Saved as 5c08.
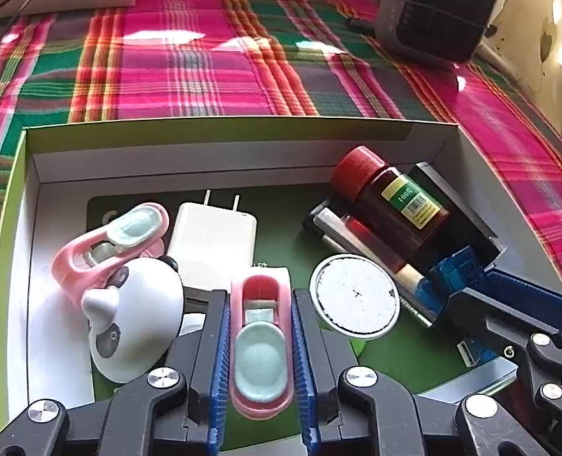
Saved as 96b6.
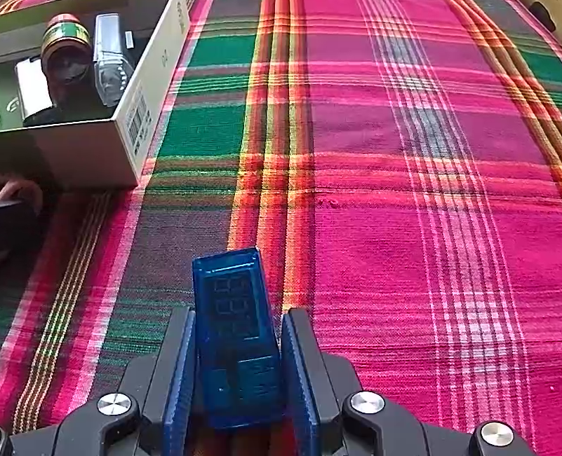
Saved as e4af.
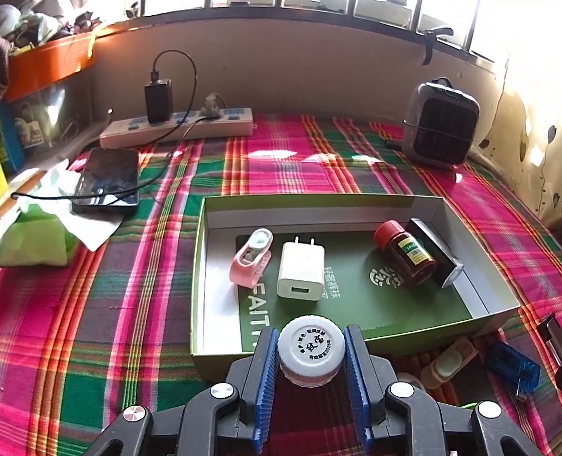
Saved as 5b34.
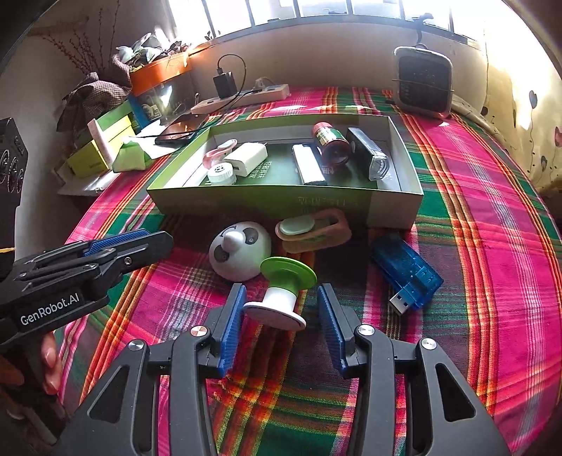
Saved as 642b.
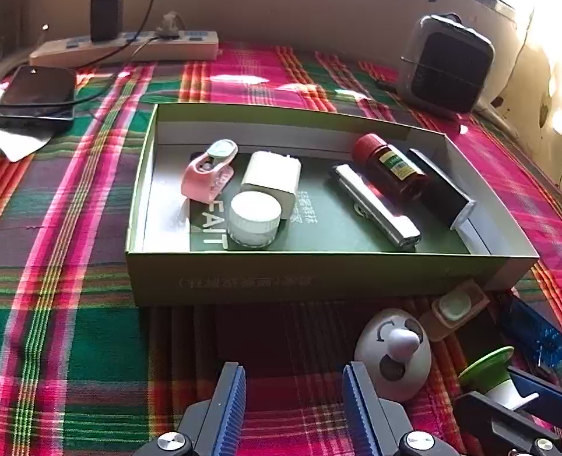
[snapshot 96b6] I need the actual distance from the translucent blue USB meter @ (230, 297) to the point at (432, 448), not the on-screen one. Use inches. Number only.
2.8
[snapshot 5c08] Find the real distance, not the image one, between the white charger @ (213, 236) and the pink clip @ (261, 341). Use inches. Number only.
2.2
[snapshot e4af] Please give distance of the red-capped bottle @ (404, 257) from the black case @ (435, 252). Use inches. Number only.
1.4
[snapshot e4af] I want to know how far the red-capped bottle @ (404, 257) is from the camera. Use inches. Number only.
8.5
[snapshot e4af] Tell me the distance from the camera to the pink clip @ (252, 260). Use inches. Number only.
8.4
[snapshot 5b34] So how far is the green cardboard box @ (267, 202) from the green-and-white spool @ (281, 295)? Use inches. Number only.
3.0
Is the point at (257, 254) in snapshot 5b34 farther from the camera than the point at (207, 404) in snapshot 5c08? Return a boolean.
True
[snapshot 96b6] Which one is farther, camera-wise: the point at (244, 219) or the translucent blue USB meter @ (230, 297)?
point at (244, 219)
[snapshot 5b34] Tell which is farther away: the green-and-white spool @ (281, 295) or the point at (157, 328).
point at (157, 328)
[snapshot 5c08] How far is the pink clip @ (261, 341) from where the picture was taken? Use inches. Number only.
4.2
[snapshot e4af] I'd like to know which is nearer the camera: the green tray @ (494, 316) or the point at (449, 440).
point at (449, 440)
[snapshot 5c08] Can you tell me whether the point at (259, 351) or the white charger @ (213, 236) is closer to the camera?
point at (259, 351)
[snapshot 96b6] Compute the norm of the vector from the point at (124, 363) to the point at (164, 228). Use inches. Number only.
2.1
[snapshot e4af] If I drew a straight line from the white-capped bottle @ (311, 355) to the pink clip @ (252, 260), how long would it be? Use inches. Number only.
4.6
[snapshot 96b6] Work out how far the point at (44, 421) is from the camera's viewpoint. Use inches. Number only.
4.3
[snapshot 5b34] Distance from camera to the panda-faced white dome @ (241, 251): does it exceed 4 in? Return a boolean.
True
